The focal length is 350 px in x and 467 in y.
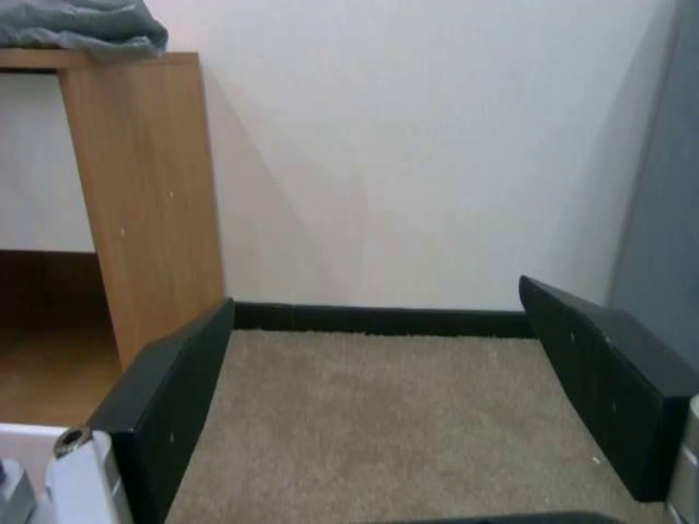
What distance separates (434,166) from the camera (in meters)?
0.702

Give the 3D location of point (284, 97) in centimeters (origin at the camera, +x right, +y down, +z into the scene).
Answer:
(-12.3, -23.7, 66.5)

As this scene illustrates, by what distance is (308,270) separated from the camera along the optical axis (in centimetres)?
77.2

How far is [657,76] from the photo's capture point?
65.2 centimetres

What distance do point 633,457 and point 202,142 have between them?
27.59 inches

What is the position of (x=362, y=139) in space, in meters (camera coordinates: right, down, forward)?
(0.024, -0.183, 0.687)

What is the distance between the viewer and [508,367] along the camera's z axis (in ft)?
2.421

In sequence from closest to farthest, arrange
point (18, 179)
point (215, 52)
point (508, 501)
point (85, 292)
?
point (18, 179), point (508, 501), point (215, 52), point (85, 292)

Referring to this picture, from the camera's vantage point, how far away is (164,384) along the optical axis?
0.083 meters

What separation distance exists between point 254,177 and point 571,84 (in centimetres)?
62.0

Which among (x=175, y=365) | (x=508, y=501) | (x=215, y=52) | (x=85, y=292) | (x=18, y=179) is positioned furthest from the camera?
(x=85, y=292)

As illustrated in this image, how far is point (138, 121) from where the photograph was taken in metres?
0.466

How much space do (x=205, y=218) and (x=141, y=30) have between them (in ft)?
1.074

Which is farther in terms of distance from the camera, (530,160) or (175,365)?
(530,160)

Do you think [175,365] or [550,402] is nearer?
[175,365]

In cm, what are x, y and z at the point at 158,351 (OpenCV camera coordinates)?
(-5.1, 1.7, 9.4)

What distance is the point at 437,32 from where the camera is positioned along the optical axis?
0.631 m

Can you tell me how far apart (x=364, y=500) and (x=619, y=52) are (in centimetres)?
73.4

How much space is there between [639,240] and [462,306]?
1.165 ft

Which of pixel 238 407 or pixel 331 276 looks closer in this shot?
pixel 238 407

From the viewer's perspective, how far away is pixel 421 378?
0.705 m

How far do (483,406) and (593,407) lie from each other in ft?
2.049

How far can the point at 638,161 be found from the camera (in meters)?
0.698
